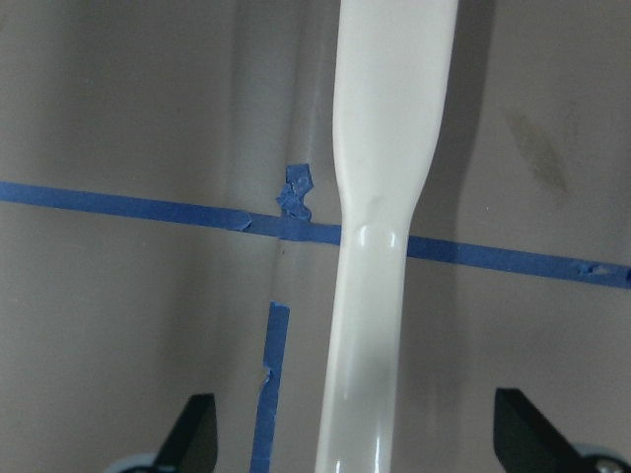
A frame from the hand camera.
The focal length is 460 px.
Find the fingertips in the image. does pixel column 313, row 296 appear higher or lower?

higher

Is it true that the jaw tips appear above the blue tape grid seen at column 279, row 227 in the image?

no

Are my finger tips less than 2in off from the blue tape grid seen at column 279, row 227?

no

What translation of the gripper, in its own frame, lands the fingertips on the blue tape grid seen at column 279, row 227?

left: 1.2in, then up: 2.2in, then forward: 2.5in

